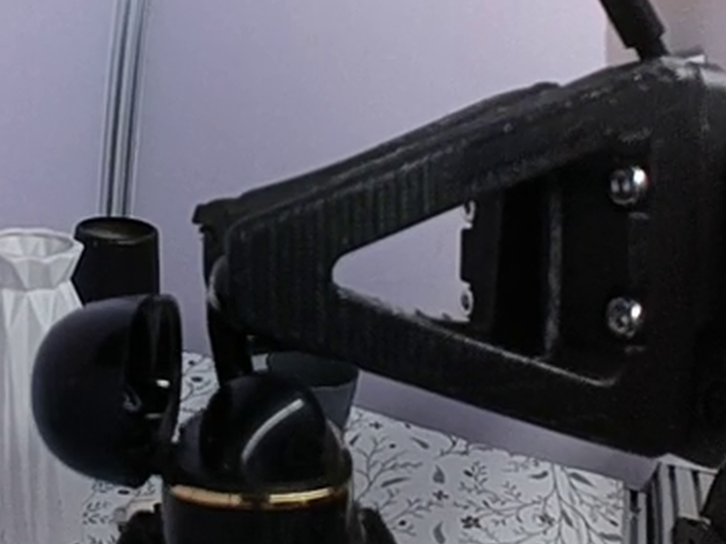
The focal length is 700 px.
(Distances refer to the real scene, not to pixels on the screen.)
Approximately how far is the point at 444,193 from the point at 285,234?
0.96 inches

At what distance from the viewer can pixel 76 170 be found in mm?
807

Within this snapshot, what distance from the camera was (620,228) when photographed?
0.108 metres

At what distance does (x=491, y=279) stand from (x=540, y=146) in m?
0.039

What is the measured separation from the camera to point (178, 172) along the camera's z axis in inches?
33.55

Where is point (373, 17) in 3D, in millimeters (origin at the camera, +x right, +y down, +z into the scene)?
(16, -275, 724)

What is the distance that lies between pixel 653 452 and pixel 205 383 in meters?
0.700

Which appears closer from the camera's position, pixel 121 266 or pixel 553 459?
pixel 121 266

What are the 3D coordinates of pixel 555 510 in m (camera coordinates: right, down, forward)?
(0.189, 0.230, 0.636)

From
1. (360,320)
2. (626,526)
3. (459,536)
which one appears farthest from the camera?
(626,526)

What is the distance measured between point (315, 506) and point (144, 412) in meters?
0.027

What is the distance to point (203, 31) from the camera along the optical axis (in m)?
0.794

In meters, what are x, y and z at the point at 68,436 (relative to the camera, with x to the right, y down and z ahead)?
(-0.037, 0.022, 0.082)

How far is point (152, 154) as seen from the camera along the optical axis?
85.9cm

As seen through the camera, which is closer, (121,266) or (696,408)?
(696,408)

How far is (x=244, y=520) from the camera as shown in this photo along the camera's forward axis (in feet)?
0.227

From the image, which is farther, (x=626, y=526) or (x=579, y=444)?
(x=579, y=444)

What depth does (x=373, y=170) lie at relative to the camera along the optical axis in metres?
0.100

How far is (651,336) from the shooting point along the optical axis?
10.7cm

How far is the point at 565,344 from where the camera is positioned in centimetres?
11.9

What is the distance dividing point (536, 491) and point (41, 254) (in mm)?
506

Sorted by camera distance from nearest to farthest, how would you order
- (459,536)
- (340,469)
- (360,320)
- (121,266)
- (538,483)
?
(340,469)
(360,320)
(121,266)
(459,536)
(538,483)
